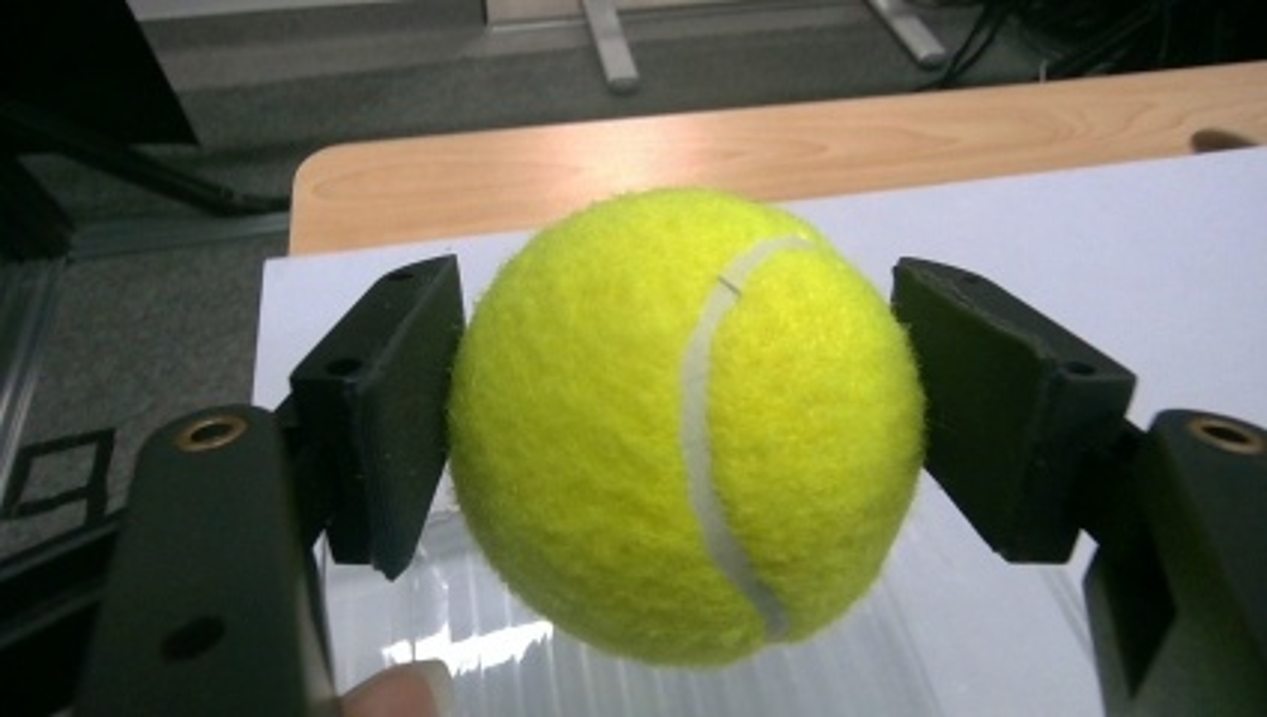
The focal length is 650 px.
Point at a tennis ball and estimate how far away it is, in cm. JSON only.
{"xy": [688, 398], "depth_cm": 6.0}
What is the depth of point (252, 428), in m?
0.07
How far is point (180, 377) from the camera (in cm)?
100.9
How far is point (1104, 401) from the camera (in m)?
0.07
